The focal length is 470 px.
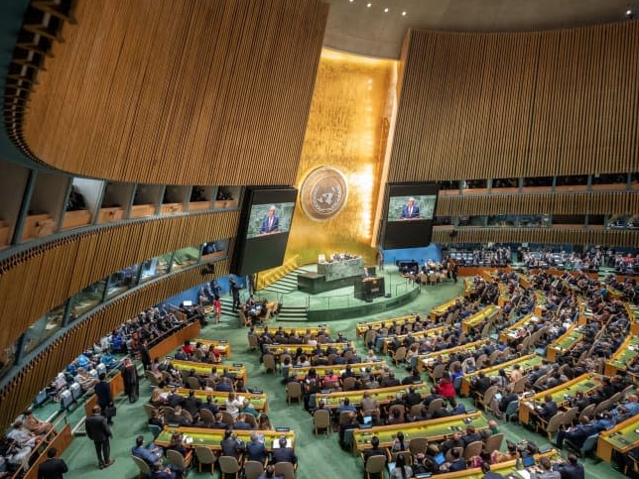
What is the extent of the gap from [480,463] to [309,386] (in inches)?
180

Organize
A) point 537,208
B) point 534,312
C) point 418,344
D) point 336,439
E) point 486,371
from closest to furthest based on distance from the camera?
point 336,439 < point 486,371 < point 418,344 < point 534,312 < point 537,208

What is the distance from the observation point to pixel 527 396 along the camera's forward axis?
1011 centimetres

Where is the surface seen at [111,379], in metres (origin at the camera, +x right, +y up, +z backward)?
(-5.09, -3.44, -11.76)

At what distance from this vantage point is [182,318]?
16958 mm

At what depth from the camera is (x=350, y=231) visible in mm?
22600

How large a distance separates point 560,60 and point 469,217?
7917 millimetres

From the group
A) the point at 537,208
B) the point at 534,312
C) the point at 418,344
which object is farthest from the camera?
the point at 537,208

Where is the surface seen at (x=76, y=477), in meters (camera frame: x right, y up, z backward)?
(-4.32, -4.25, -8.55)

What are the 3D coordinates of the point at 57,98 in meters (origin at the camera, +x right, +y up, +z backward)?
(-2.28, 1.23, -4.22)

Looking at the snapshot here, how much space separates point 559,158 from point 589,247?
1104 centimetres

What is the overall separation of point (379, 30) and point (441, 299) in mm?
12168

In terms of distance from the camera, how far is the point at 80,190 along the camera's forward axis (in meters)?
8.71

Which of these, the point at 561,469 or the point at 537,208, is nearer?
the point at 561,469

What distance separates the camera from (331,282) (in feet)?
68.6

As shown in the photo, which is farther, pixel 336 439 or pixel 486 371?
pixel 486 371

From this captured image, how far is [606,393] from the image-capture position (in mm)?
9647

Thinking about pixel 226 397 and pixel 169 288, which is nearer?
pixel 226 397

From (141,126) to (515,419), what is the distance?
980cm

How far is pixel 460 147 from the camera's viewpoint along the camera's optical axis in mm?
20704

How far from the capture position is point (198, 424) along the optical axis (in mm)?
9296

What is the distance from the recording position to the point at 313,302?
19348mm

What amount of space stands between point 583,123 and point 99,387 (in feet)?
64.7
